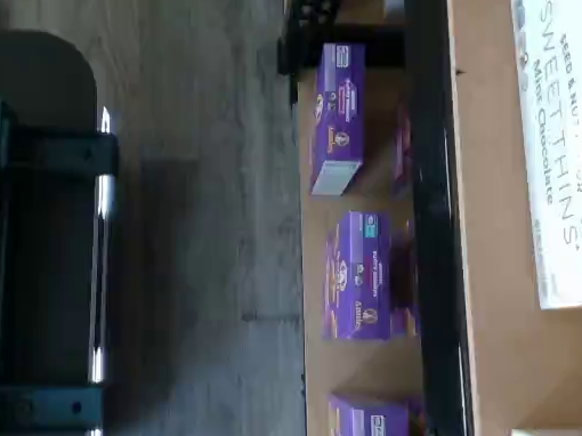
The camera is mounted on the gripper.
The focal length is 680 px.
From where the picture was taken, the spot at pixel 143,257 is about 40.0 in away.
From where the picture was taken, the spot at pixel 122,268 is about 40.0 in away.
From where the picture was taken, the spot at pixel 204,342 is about 39.5 in away.
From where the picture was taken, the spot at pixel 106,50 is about 41.7 in away.
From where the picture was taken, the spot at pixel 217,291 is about 40.0 in away.
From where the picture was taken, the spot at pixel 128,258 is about 40.0 in away.
